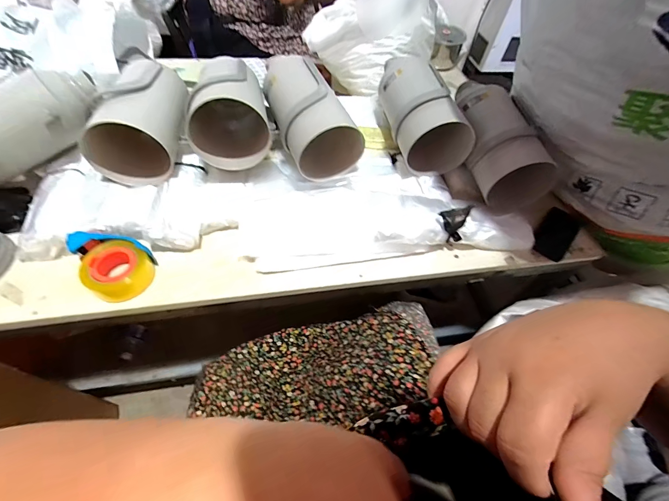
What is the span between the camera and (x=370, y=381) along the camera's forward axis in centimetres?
52.7

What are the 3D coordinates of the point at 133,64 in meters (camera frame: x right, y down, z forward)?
(-0.466, -0.433, 0.738)

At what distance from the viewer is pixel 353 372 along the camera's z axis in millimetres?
551

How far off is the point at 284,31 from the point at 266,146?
85.3 cm

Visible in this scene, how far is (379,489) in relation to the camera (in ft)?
0.489

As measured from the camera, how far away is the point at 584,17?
0.470 meters

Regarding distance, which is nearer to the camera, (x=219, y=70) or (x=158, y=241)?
(x=158, y=241)

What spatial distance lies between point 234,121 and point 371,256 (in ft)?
1.516

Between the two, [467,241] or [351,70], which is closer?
[467,241]

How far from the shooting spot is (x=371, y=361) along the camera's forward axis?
1.782 feet

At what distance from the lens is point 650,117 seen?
1.567 feet

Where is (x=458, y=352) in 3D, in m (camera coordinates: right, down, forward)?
(0.083, 0.068, 0.213)

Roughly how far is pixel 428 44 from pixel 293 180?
66.3 cm

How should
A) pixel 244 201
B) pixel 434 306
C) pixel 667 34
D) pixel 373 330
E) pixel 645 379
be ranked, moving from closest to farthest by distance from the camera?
pixel 645 379 < pixel 667 34 < pixel 373 330 < pixel 244 201 < pixel 434 306

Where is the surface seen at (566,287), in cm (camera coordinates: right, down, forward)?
(68.9, 11.0, 94.3)

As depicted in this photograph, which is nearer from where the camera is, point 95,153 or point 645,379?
point 645,379

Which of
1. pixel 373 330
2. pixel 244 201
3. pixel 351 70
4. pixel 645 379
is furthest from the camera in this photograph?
pixel 351 70

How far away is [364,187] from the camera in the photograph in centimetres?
70.0

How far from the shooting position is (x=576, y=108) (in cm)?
57.5

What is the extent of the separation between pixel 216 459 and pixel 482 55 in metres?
2.585

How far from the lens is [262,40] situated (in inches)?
49.09

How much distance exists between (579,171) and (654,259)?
36.0cm

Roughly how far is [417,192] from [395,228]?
0.448 feet
